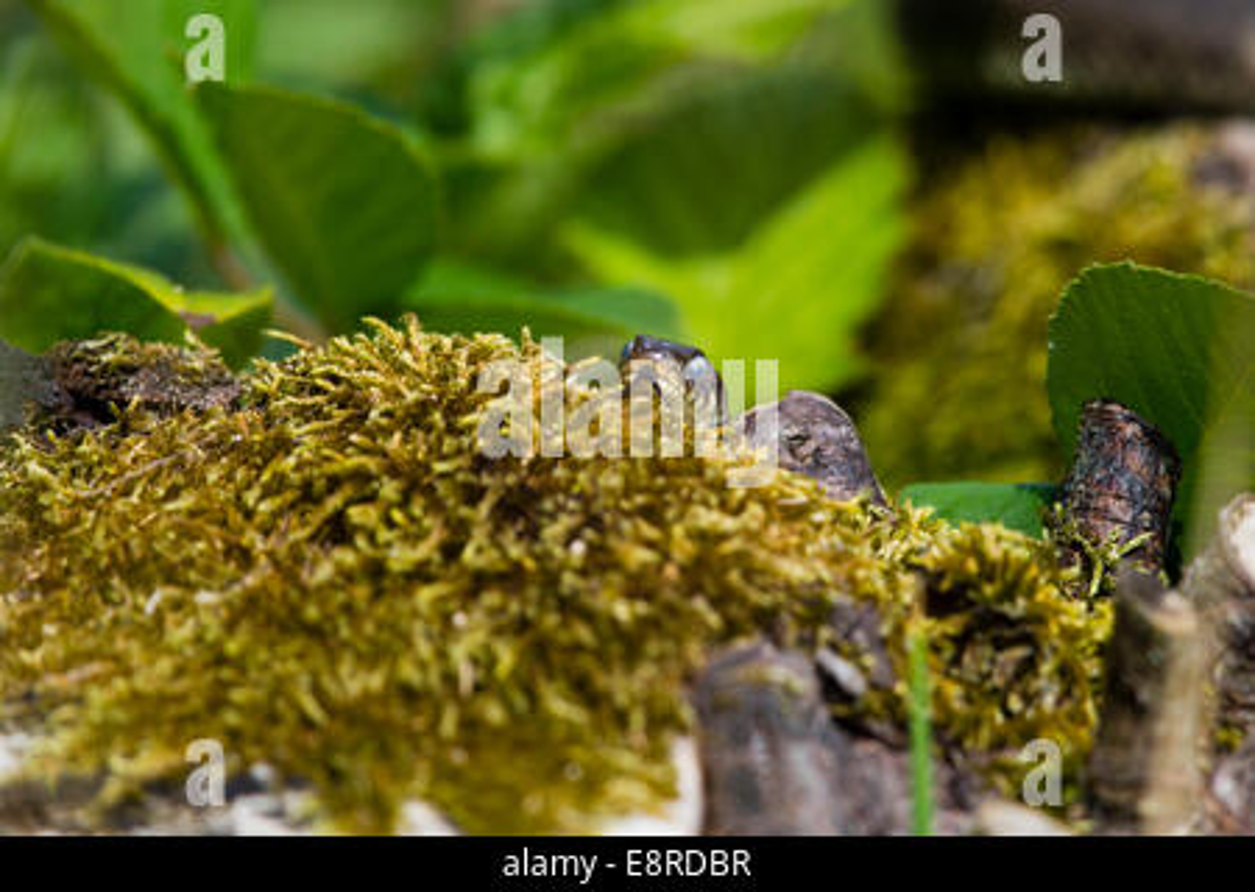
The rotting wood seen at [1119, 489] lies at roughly 27 centimeters from the camera.
